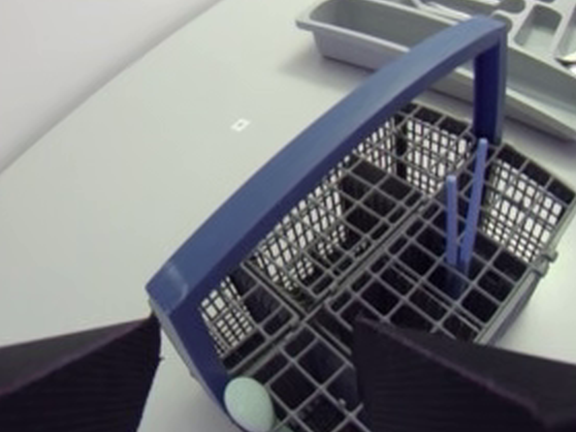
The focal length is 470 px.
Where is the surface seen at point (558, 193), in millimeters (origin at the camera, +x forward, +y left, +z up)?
(247, -162, 13)

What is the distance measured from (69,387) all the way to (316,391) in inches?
5.99

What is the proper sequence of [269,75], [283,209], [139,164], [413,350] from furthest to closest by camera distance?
[269,75] > [139,164] > [283,209] > [413,350]

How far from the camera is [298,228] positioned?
0.857 ft

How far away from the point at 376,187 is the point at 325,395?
0.122 m

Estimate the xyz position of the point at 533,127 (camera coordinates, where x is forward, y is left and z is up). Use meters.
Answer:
(0.427, -0.253, 0.089)

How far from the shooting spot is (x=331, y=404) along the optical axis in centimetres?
19.8

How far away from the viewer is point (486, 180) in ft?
0.854

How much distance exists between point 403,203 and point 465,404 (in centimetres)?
19.7

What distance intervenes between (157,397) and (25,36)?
493 millimetres

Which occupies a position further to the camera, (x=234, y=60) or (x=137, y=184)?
(x=234, y=60)

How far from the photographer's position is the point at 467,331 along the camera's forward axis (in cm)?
21.7

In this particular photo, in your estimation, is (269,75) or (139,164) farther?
(269,75)

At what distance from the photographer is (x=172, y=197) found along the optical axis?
464 millimetres

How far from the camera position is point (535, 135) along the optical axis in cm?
42.6

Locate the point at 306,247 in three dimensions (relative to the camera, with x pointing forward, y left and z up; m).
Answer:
(0.252, -0.010, -0.017)

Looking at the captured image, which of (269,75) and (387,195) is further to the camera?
(269,75)

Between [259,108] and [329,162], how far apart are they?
0.387 metres

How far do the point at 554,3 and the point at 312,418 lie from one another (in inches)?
23.07

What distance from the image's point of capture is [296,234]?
26.0cm

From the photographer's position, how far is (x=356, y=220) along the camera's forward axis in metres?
0.261

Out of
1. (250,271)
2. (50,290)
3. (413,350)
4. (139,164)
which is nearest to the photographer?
(413,350)

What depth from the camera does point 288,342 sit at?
21.5cm
